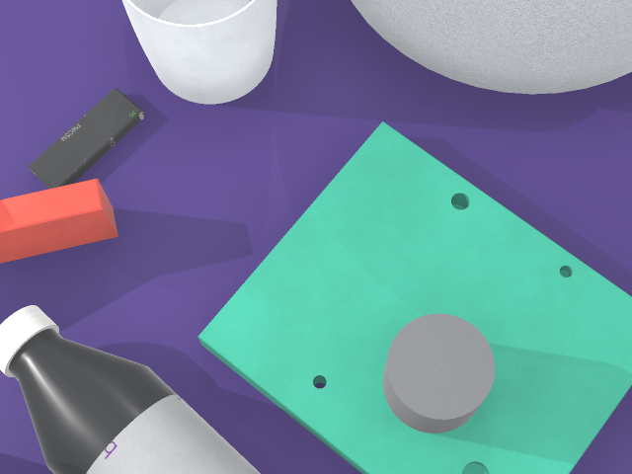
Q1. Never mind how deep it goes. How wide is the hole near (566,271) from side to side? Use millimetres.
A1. 6

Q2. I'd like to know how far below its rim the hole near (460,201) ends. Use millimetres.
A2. 15

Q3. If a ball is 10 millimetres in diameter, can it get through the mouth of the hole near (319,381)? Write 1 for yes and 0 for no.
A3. 0

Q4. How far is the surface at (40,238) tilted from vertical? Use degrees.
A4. 0

